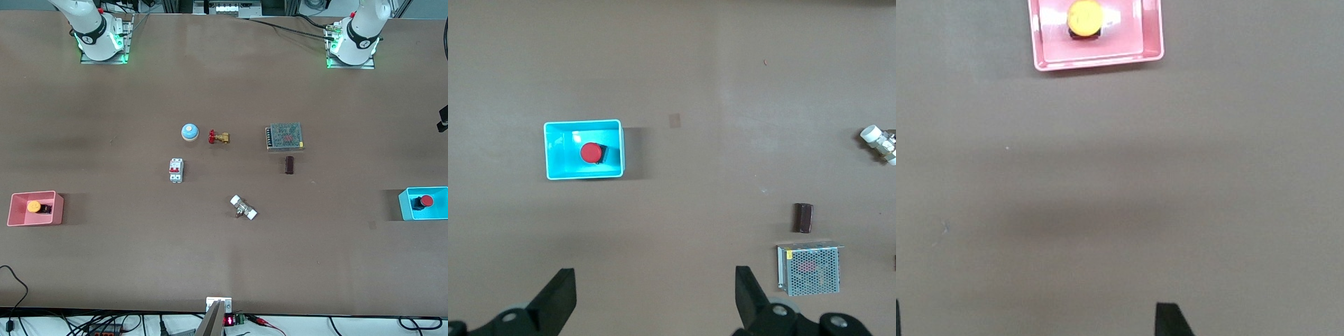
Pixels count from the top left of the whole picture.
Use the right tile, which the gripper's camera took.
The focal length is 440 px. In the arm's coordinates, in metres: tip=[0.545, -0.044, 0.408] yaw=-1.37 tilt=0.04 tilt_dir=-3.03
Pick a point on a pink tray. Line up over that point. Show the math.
Pink tray: at (1150, 9)
Going straight down, the gripper lands at: (1050, 151)
Gap right in the picture ≈ 0.121 m
Gap up in the picture ≈ 0.171 m
Picture right, in the arm's axes = (cos(yaw), sin(yaw)) = (cos(-1.37), sin(-1.37)) = (0.199, -0.980)
Picture up, in the arm's axes = (-sin(yaw), cos(yaw)) = (0.980, 0.199)
Move = gap right × picture right + gap up × picture up = 0.121 × (0.199, -0.980) + 0.171 × (0.980, 0.199) = (0.192, -0.085) m
New position = tip + move = (0.545, -0.044) + (0.192, -0.085) = (0.737, -0.129) m
Distance to move = √(0.192² + (-0.085)²) = 0.210 m
Lined up to begin with (within 0.02 m)? 0.210 ≥ 0.02, so no
